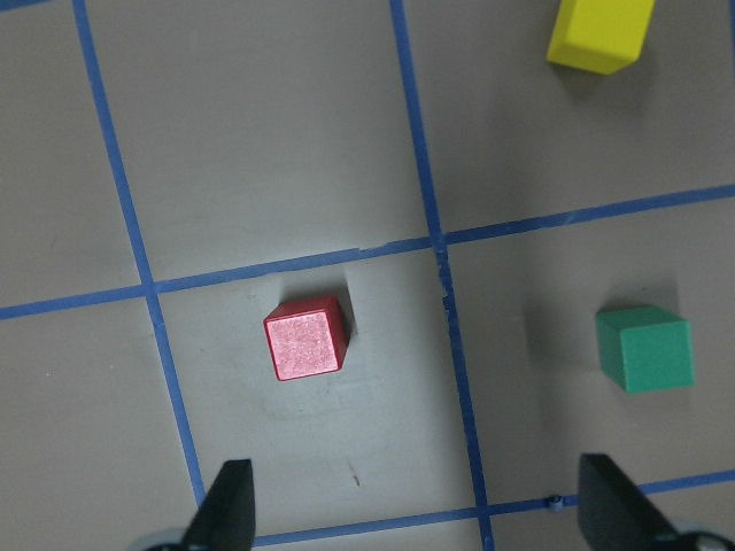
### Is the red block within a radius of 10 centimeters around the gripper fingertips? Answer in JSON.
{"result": false}

